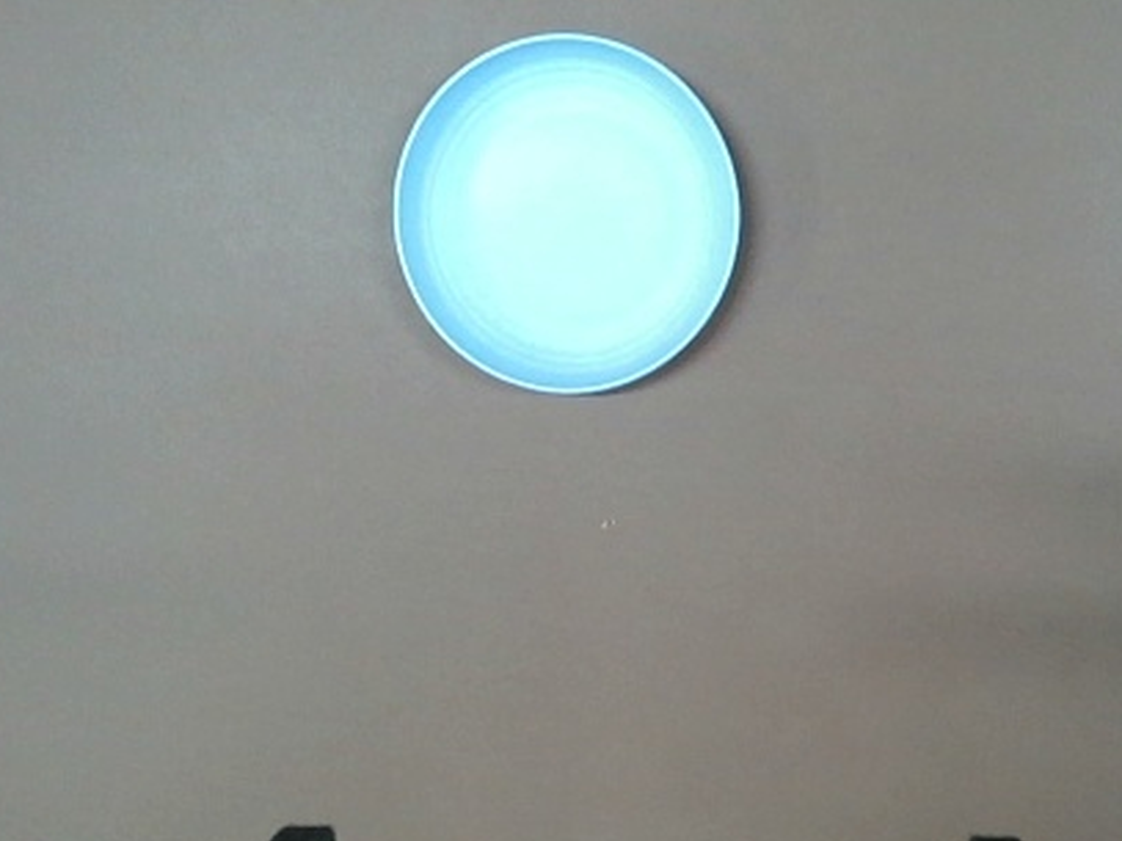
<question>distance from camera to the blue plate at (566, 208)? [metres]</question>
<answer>0.62</answer>
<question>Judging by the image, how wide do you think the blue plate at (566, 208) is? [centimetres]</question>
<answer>20</answer>
